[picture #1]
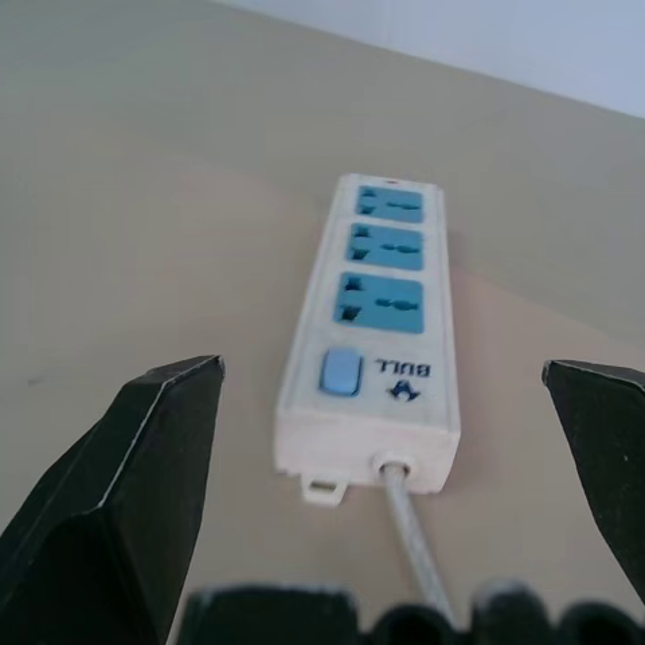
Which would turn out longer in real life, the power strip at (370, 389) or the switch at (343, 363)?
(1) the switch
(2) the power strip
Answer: 2
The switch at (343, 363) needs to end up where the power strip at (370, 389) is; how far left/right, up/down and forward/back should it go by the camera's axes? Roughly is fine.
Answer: 1 centimeter to the right, 1 centimeter down and 0 centimeters back
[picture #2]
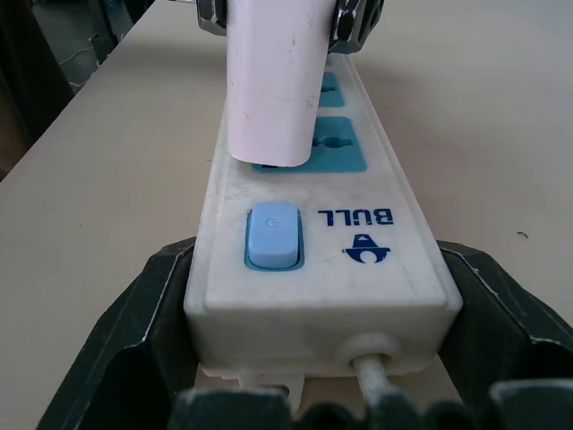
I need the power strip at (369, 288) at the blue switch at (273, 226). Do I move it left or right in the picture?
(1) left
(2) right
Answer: 1
